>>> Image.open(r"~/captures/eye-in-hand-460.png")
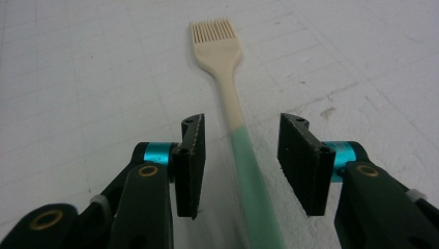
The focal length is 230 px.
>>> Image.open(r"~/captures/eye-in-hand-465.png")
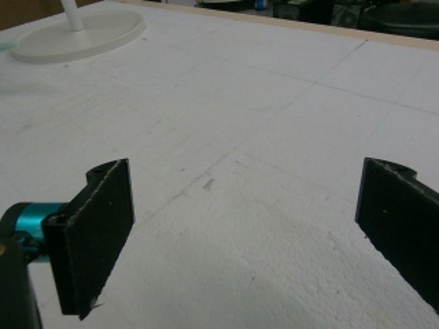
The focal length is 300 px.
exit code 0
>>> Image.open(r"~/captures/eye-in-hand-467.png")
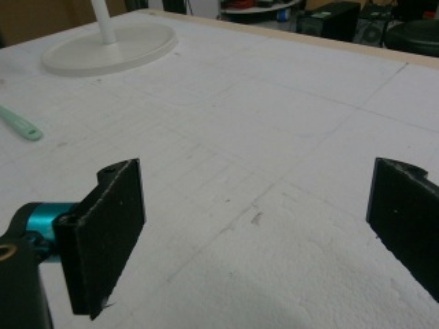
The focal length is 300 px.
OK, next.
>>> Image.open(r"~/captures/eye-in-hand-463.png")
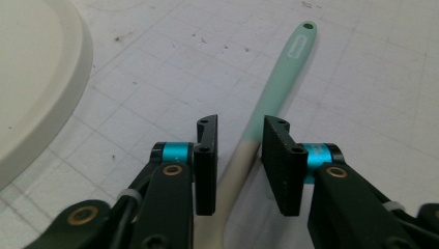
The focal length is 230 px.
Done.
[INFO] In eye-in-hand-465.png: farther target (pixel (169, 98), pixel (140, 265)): pixel (169, 98)
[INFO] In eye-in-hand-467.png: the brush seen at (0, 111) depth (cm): 34.0
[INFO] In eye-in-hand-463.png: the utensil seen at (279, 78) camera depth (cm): 13.3
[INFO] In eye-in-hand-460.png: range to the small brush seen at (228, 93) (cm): 13.6
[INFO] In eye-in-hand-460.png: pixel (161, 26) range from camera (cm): 17.2
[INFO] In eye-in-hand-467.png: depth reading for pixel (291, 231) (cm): 17.8
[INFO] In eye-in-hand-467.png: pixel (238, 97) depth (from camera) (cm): 31.6
